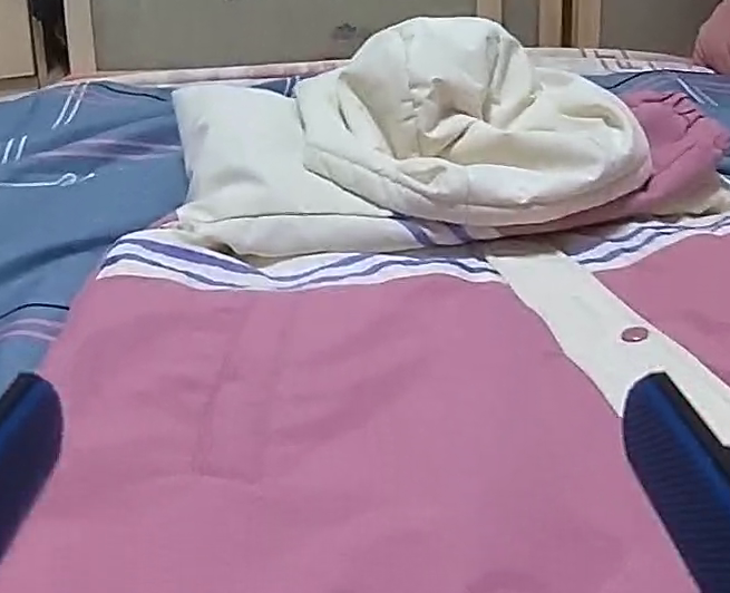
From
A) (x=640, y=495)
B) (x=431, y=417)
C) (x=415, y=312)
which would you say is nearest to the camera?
(x=640, y=495)

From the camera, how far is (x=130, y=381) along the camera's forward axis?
10.80 inches

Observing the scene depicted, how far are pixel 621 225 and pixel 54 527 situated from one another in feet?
1.35

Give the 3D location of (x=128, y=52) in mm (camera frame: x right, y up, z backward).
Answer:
(-433, 434, -1138)

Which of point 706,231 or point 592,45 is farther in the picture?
point 592,45

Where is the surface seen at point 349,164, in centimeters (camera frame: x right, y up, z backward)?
(-1.0, 8.9, -45.8)

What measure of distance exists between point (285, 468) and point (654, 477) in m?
0.16

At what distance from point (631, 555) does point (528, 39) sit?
4.131 ft

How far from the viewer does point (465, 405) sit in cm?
28.0

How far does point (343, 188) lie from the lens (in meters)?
0.46

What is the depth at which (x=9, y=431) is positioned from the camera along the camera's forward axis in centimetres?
9.4

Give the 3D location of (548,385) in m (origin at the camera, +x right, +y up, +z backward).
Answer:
(0.081, -0.041, -0.297)

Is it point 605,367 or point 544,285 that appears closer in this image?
point 605,367

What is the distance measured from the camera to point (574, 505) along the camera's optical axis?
0.23 meters

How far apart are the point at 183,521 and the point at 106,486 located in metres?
0.03

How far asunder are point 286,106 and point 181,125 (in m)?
0.09

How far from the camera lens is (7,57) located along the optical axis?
1134 mm

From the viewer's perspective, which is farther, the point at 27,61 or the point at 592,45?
the point at 592,45

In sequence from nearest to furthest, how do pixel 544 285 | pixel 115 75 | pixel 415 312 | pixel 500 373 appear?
pixel 500 373 < pixel 415 312 < pixel 544 285 < pixel 115 75

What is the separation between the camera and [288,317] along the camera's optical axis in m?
0.34

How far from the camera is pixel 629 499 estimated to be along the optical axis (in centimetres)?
23.4

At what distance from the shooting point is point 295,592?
0.19 meters
